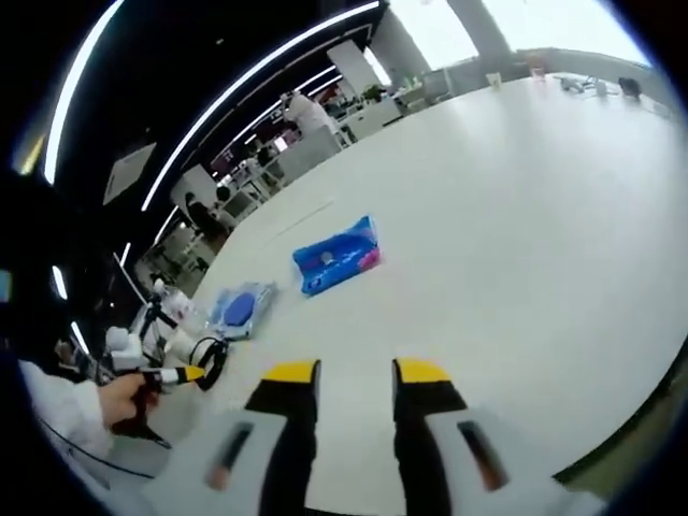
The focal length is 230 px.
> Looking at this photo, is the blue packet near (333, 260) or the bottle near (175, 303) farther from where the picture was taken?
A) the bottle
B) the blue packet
A
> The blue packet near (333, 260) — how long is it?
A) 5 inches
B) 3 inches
A
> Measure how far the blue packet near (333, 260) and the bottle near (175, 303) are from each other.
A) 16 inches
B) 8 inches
A
